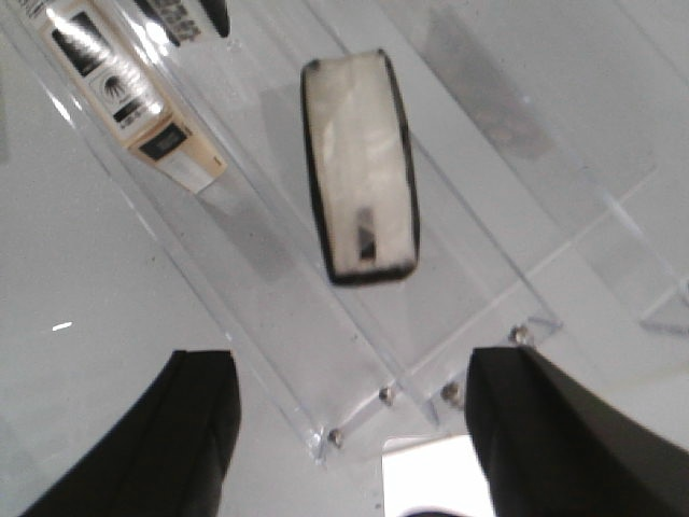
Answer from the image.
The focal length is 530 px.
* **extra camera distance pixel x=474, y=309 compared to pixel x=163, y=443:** 193 mm.
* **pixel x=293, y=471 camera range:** 271 mm.
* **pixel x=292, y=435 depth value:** 272 mm.
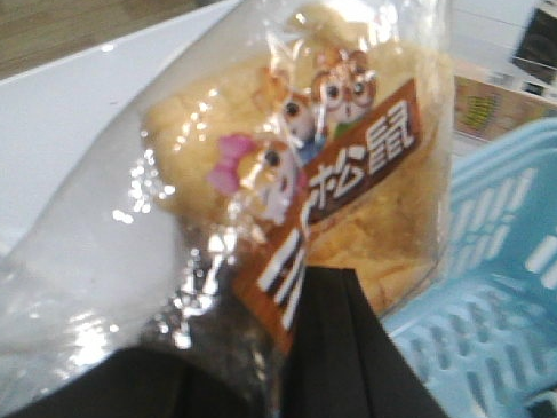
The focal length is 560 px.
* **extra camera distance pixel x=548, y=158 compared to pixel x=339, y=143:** 297 mm.
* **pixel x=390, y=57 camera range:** 131 mm.
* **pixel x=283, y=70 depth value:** 122 mm.
